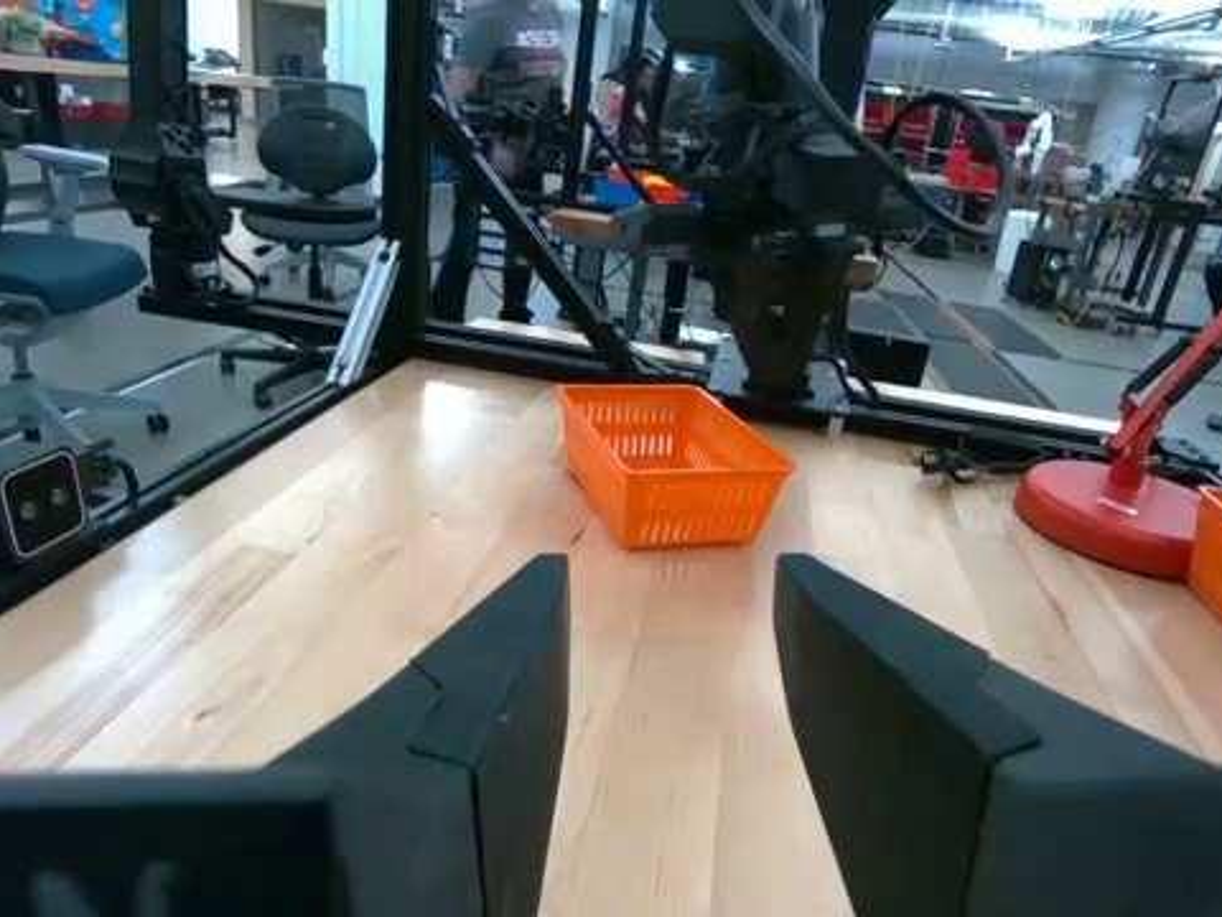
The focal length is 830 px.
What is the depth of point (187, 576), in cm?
41.1
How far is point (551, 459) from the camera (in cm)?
60.4
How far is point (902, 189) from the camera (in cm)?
44.6
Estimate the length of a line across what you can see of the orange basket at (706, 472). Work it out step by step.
Real size ≈ 15.2 cm
Opposite edges: (568, 466), (793, 466)
Size in the image = 793 - 568 = 225 px
